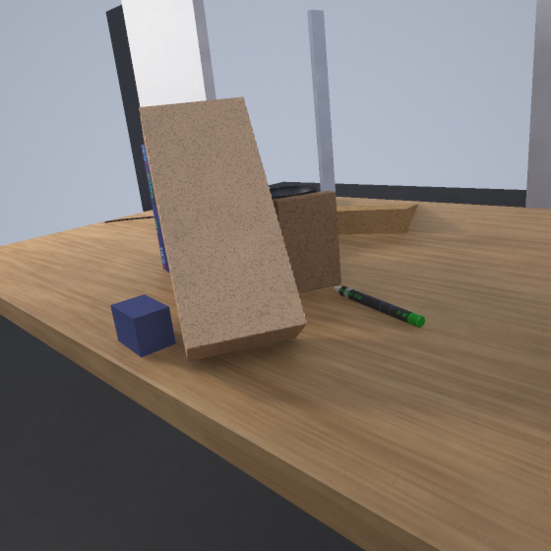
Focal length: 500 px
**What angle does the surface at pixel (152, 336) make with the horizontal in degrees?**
90

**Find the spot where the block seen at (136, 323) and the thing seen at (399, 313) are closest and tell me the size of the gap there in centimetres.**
15.7

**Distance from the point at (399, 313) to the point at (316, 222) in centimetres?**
12.5

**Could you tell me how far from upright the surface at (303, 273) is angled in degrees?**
0

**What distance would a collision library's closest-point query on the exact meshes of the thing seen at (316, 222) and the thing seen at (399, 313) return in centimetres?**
1.3

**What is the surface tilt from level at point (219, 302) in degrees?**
53

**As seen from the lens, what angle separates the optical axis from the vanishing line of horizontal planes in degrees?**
18

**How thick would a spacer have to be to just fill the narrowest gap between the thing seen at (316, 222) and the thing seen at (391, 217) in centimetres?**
18.7

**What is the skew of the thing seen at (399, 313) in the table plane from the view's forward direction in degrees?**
29

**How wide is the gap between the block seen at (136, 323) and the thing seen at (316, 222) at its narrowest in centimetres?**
12.5

